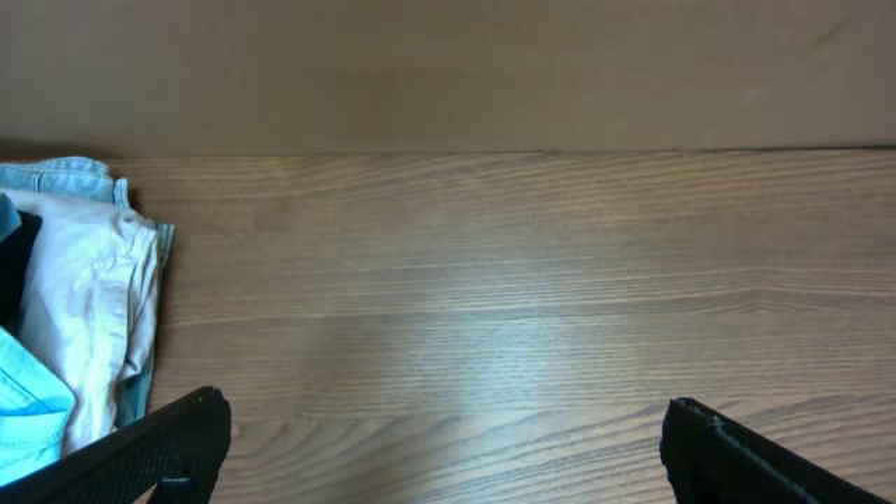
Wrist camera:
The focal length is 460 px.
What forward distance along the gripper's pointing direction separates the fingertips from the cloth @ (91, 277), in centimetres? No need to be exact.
About 21 centimetres.
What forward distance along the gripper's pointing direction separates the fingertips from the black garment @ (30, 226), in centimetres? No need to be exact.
About 24 centimetres.
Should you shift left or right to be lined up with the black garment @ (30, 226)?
Left.
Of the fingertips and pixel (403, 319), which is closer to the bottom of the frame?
The fingertips.
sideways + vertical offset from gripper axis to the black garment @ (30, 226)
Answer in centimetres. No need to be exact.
31 centimetres left, then 6 centimetres down.
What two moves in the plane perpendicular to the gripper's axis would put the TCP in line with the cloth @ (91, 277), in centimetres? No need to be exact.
26 centimetres left, then 9 centimetres down.
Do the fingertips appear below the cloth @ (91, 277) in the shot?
Yes.
